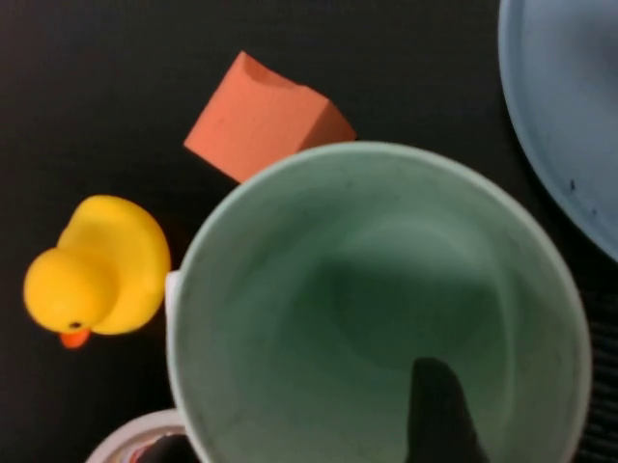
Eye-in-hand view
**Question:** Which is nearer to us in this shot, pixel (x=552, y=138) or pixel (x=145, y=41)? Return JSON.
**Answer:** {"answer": "pixel (x=552, y=138)"}

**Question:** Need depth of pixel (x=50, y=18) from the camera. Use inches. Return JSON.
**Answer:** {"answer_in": 11.3}

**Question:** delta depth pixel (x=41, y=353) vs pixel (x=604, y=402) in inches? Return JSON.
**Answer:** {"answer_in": 2.9}

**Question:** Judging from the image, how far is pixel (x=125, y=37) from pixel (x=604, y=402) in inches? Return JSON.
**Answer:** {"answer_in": 9.7}

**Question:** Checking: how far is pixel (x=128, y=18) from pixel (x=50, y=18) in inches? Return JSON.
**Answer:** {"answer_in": 1.8}

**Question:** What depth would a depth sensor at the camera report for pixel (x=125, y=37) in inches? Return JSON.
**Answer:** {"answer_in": 10.7}

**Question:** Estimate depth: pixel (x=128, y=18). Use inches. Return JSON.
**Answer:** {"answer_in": 10.7}

